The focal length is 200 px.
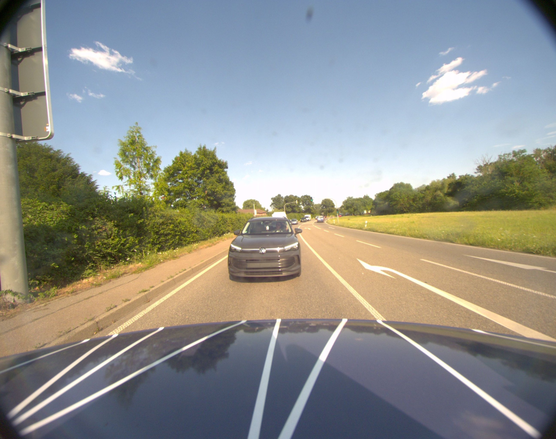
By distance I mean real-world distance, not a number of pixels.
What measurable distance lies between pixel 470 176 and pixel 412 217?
5395 cm

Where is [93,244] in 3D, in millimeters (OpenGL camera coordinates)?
(-5266, -659, -5549)

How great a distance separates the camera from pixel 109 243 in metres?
6.00

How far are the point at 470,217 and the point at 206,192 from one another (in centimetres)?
3071

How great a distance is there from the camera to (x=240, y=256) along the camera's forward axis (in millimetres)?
4426

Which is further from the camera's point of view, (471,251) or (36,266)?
(471,251)

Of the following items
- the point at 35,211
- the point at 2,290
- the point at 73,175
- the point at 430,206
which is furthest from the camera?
the point at 430,206

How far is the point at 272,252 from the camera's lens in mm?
4357

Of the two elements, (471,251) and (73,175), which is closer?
(471,251)

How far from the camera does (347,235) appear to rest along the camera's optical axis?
17.2m

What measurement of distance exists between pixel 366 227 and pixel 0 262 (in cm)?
2460

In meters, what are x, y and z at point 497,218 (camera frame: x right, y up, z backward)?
(22.07, 0.36, -19.76)

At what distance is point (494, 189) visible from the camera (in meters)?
47.3

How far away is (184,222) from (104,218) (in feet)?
14.3

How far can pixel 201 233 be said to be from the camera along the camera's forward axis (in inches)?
489

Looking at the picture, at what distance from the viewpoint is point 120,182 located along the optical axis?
13.4 m

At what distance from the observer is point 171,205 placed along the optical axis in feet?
71.9

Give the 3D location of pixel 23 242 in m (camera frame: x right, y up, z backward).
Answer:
(-5.10, -0.41, -3.88)

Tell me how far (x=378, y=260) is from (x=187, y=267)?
6.77 m

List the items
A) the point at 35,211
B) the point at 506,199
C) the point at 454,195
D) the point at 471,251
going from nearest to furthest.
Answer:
the point at 35,211 < the point at 471,251 < the point at 506,199 < the point at 454,195

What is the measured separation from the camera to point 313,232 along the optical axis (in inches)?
867

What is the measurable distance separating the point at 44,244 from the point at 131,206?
3644mm

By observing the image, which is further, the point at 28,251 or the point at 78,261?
the point at 78,261
